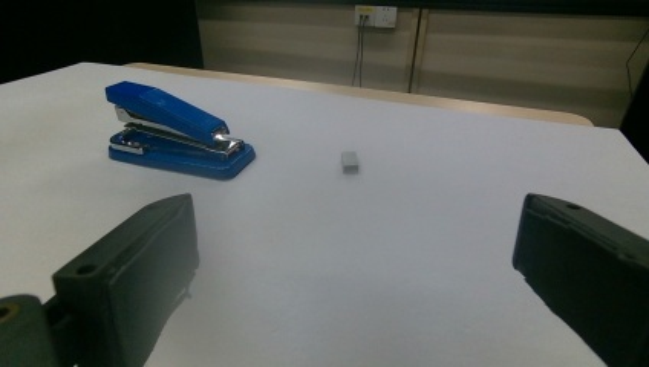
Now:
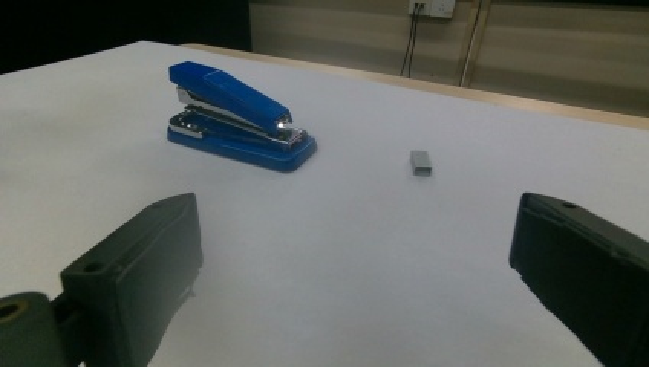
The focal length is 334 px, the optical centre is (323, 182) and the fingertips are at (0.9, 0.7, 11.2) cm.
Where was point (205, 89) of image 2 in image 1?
[143, 107]
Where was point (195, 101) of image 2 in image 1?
[134, 119]
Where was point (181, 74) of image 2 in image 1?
[118, 93]
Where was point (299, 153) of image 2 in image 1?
[236, 161]
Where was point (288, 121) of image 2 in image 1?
[225, 132]
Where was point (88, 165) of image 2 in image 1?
[25, 188]
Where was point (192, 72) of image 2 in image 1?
[128, 91]
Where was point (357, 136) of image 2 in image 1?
[295, 143]
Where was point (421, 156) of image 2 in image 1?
[350, 156]
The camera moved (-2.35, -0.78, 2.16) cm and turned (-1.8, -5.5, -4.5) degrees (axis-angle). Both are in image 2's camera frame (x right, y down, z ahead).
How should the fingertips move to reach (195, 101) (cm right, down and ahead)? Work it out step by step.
Same point in image 1: (134, 119)
Lens distortion: small
Without the rotation = (134, 119) rotated by (1.8, 5.5, 4.5) degrees = (179, 98)
Disparity in x = 179 - 195 = -16 px
Pixels from centre = 179 - 323 = -144 px
Depth = (focal length × move right - pixels from centre × move ahead) / disparity = (334 × (-2.35) - (-144) × 2.16) / (-16) = (-784.9 - (-311.04)) / (-16) = -473.86 / (-16) = 29.6 cm
Right of the camera ≈ -11.5 cm
Down from the camera ≈ -7.3 cm
From the fingertips = (right, down, depth) - fingertips = (-11.5, -7.3, 29.6) - (0.9, 0.7, 11.2) = (-12.4, -8.0, 18.4) cm
Would the fingertips close on that exact spot? no
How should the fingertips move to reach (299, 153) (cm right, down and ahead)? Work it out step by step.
Same point in image 1: (236, 161)
Lens distortion: small
Without the rotation = (236, 161) rotated by (1.8, 5.5, 4.5) degrees = (272, 146)
Disparity in x = 272 - 299 = -27 px
Pixels from centre = 272 - 323 = -51 px
Depth = (focal length × move right - pixels from centre × move ahead) / disparity = (334 × (-2.35) - (-51) × 2.16) / (-27) = (-784.9 - (-110.16)) / (-27) = -674.74 / (-27) = 25.0 cm
Right of the camera = (x - centre x) × depth / focal length = (299 - 323) × 25.0 / 334 = -1.8 cm
Down from the camera = (y - centre y) × depth / focal length = (153 - 182) × 25.0 / 334 = -2.2 cm
From the fingertips = (right, down, depth) - fingertips = (-1.8, -2.2, 25.0) - (0.9, 0.7, 11.2) = (-2.7, -2.9, 13.8) cm
Would the fingertips close on that exact spot? no
